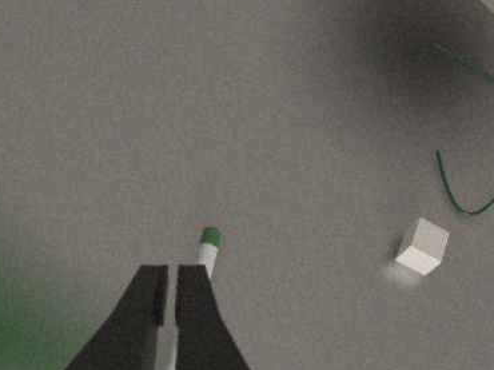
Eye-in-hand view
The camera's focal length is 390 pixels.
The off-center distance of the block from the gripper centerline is 149 millimetres right.
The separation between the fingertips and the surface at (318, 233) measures 151 millimetres.
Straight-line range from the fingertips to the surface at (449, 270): 211 millimetres.
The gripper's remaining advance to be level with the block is 77 millimetres.
